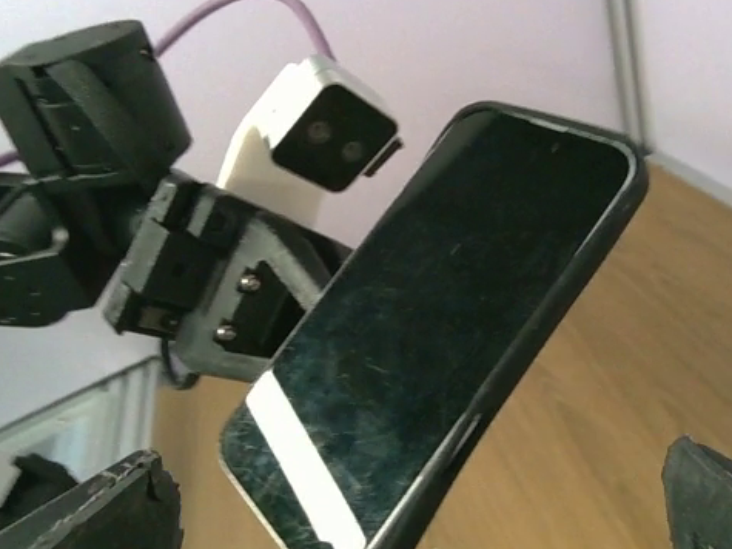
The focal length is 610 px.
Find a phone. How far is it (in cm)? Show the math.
Position in the image: (349, 441)
Endpoints: (282, 546), (559, 119)
Apparent size = √((559 − 282)² + (546 − 119)²) = 509 px
Real size ≈ 15.0 cm
Distance = focal length × real size ÷ apparent size = 610 × 15.0 ÷ 509 = 18.0 cm
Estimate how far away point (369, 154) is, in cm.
24.9
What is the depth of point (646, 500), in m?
0.45
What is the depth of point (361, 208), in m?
0.77
